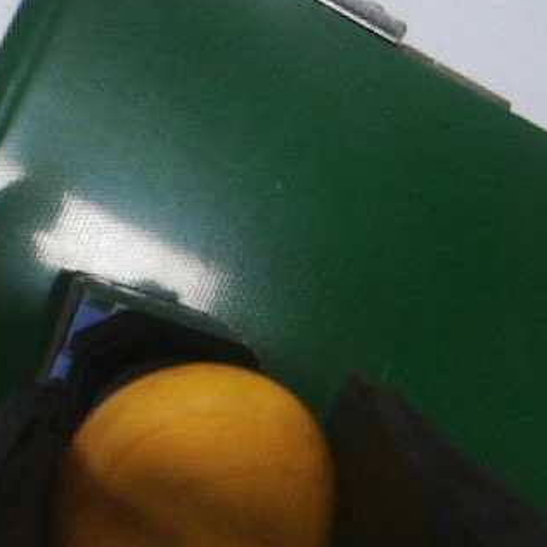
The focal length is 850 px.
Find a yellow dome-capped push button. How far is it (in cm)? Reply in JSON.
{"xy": [194, 514], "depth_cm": 11.4}
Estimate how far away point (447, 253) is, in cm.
20.2
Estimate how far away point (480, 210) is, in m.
0.203
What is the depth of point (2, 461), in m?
0.097
